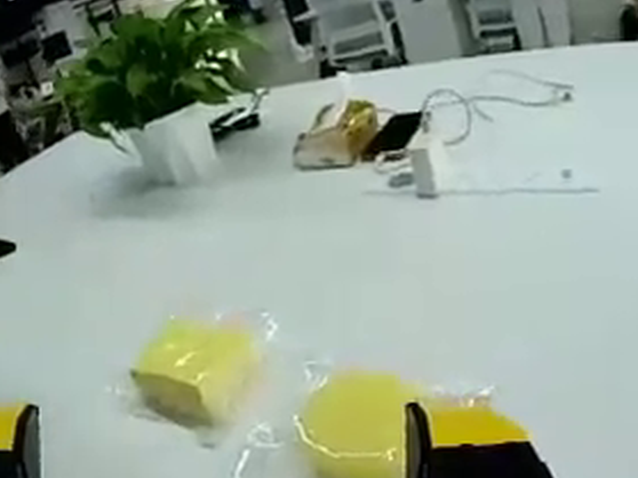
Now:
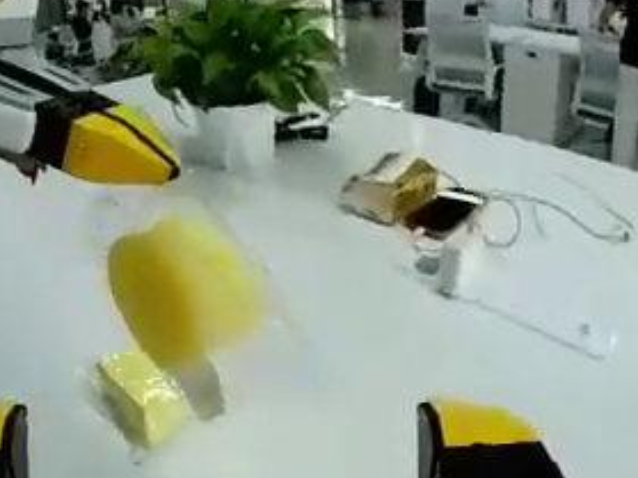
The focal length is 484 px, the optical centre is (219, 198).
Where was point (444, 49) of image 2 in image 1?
[335, 25]
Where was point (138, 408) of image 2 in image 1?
[189, 388]
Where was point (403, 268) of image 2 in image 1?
[377, 192]
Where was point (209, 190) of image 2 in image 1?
[170, 203]
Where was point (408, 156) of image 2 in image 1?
[342, 101]
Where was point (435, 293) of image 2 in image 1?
[416, 199]
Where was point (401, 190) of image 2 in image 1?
[348, 129]
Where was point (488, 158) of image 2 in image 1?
[415, 84]
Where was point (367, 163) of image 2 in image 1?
[307, 123]
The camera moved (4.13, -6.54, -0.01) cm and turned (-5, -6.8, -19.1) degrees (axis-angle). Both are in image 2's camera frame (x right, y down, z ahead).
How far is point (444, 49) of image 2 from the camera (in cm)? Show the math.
Same point in image 1: (335, 25)
Lens distortion: too large to triangulate
Depth ≈ 311.2 cm
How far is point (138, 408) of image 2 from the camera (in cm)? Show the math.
Same point in image 1: (189, 388)
Lens distortion: too large to triangulate
Depth ≈ 36.1 cm
